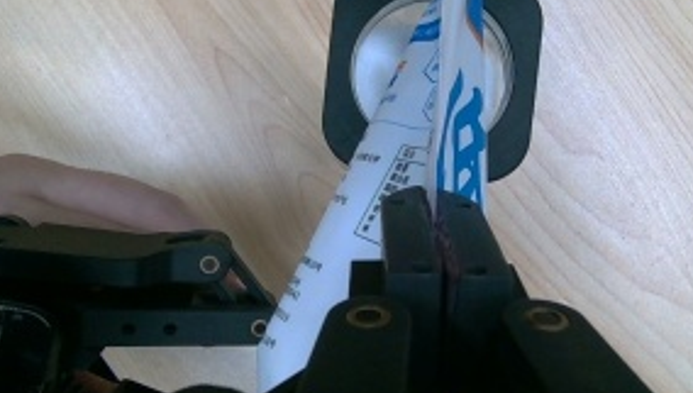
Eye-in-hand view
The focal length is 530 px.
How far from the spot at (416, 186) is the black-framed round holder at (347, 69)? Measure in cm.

8.0cm or so.

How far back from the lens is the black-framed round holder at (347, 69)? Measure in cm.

Approximately 18.7cm.

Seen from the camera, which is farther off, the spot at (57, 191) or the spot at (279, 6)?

It would be the spot at (279, 6).

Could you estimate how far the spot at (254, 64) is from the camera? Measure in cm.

The camera is 27.1cm from the spot at (254, 64).

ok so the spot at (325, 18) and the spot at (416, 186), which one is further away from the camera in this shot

Probably the spot at (325, 18).

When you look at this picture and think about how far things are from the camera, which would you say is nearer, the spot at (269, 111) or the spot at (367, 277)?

The spot at (367, 277) is in front.

